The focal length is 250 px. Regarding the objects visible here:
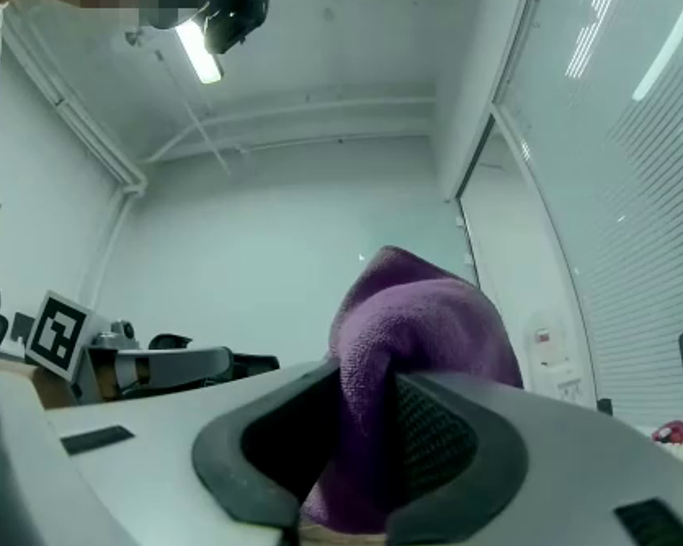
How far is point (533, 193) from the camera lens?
2.921 feet

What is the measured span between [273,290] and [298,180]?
3.849 ft

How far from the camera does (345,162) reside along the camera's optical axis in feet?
8.156

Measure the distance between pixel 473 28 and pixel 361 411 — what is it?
2.058m

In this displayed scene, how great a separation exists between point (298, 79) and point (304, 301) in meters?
2.196

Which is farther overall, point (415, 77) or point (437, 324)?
point (415, 77)

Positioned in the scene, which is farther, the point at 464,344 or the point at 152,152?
the point at 152,152

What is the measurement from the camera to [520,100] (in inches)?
33.50

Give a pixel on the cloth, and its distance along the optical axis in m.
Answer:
(414, 334), 0.104 m

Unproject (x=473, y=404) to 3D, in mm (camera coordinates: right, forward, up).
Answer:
(39, 67, -42)

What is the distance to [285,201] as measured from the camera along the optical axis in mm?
2397

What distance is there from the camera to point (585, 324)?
0.652 metres

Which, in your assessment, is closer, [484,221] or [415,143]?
[484,221]

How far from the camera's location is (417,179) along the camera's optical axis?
2342 millimetres

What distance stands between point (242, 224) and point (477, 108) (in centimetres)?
228.1

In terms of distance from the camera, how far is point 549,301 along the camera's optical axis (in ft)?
5.938

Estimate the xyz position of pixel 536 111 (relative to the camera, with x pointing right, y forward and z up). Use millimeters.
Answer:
(872, 759, 700)

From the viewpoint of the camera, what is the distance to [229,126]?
7.971ft
